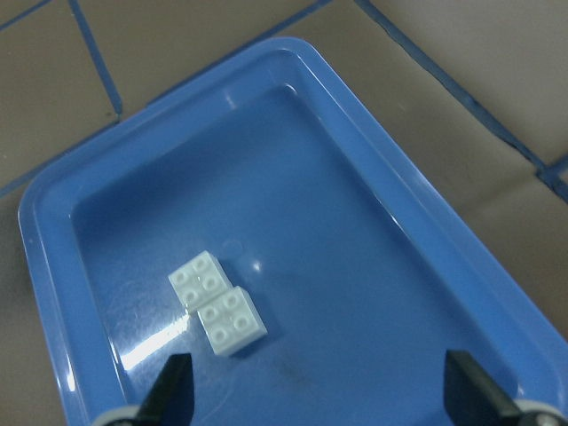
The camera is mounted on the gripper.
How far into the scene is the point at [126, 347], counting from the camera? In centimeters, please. 28.7cm
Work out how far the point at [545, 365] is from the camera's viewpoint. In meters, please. 0.203m
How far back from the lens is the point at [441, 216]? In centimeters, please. 24.2cm
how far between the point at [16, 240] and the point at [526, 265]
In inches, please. 15.3in
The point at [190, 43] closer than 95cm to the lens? yes
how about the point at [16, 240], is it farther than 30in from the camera no
